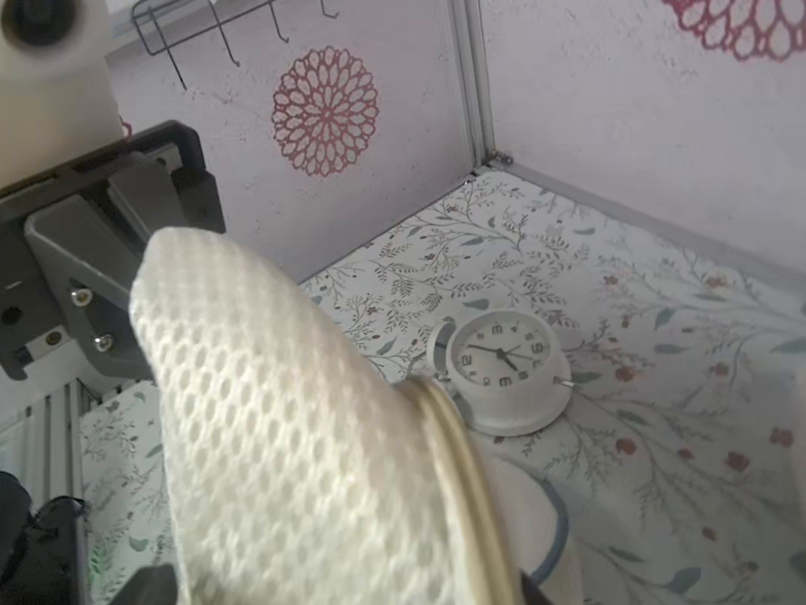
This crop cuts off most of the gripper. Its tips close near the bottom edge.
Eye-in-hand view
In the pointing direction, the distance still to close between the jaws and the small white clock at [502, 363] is 353mm.
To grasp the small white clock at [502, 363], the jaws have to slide right.
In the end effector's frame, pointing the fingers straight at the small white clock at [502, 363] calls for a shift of 160mm to the right and 179mm down.
